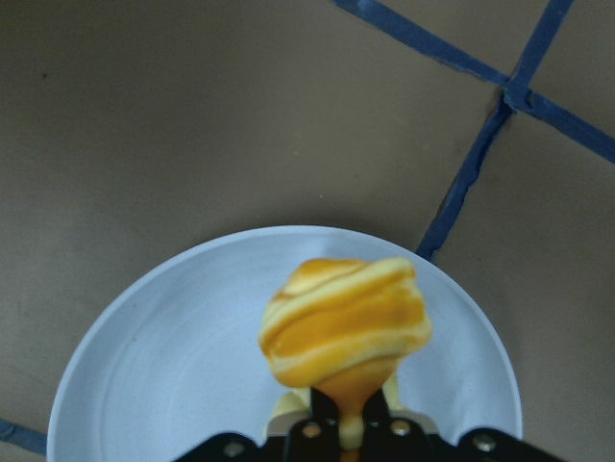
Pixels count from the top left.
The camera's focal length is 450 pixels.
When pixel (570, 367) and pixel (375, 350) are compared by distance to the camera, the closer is pixel (375, 350).
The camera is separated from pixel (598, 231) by 0.222 meters.
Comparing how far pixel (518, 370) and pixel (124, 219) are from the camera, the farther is pixel (518, 370).
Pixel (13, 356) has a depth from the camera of 0.200 meters.
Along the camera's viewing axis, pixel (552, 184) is 0.215 meters out.
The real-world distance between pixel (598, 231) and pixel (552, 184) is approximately 0.035 meters.
